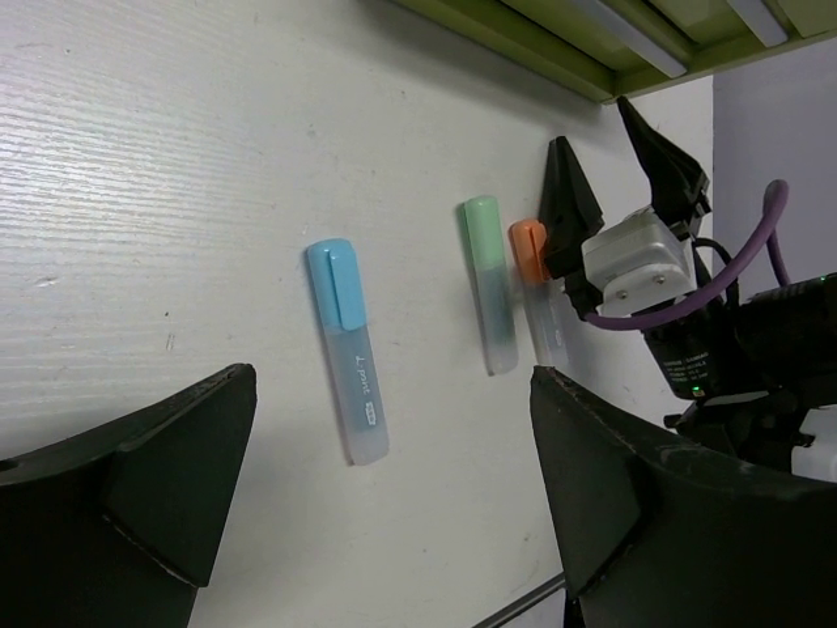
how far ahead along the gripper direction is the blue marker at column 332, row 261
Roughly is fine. around 10 centimetres
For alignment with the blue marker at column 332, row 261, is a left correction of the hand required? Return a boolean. true
